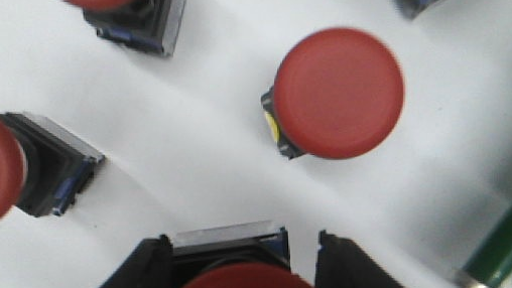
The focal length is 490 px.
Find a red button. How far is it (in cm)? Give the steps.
Position in the image: (339, 81)
Opposite edges: (274, 93), (403, 93)
Apparent size = 403 − 274 = 129 px
Physical size ≈ 3.8 cm
Distance from the camera = focal length × physical size ÷ apparent size = 490 × 3.8 ÷ 129 = 14.4 cm
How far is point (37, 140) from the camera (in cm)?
18.6
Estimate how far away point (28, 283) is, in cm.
22.7
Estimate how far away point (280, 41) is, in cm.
22.0
